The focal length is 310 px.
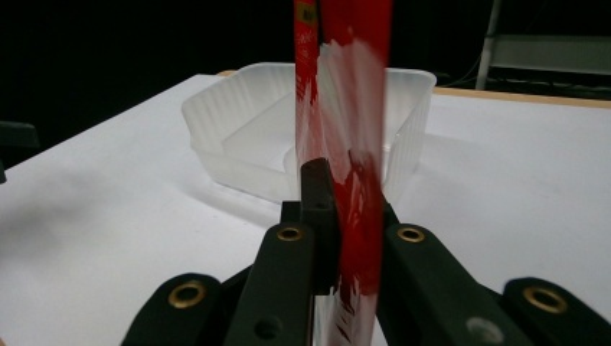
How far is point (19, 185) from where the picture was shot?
439 mm

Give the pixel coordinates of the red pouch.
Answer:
(346, 144)

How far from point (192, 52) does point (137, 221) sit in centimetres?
122.2

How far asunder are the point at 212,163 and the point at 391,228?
0.283 meters

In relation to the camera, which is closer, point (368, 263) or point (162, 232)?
point (368, 263)

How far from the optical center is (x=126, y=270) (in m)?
0.280

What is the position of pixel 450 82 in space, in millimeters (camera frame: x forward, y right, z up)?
(1948, 908, 561)

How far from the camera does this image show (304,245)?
2.76 inches

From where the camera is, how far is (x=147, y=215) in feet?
1.102

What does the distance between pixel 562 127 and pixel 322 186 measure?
376 mm

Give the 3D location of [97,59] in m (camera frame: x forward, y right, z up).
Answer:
(1.055, -0.705, 0.383)

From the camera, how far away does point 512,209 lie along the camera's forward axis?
0.263 m

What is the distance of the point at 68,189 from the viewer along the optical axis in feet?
1.336

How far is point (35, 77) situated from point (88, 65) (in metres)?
0.157

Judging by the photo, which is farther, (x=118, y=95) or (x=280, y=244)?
(x=118, y=95)

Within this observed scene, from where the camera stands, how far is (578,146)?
314 millimetres

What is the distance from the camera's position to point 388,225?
0.081 m

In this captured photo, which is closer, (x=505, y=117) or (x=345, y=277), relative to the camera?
(x=345, y=277)
